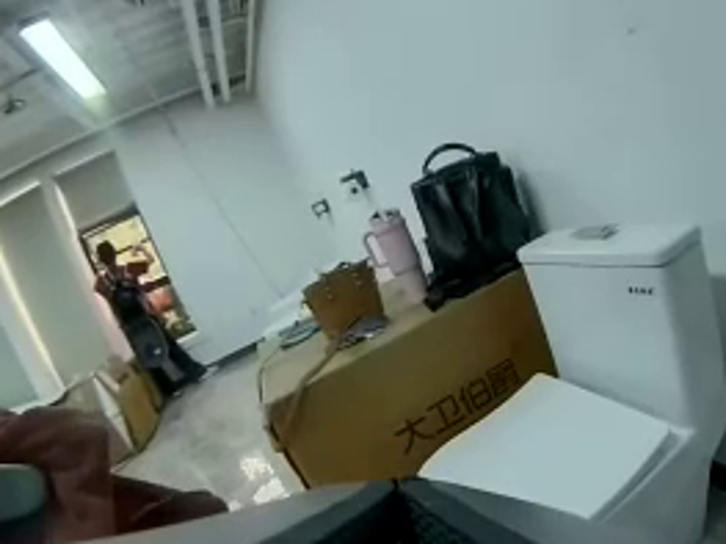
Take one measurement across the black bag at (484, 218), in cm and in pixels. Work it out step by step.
True span ≈ 26.7 cm
Edge pixels: (423, 227), (527, 212)
Apparent span = √((527 − 423)² + (227 − 212)²) = 105 px
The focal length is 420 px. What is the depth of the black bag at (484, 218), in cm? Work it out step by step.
Depth = focal length × true span / apparent span = 420 × 26.7 / 105 = 106.8 cm
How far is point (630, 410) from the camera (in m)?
0.666
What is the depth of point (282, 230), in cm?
397.5
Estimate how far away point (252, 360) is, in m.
3.870
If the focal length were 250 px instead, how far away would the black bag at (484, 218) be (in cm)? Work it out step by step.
Depth = focal length × true span / apparent span = 250 × 26.7 / 105 = 63.6 cm
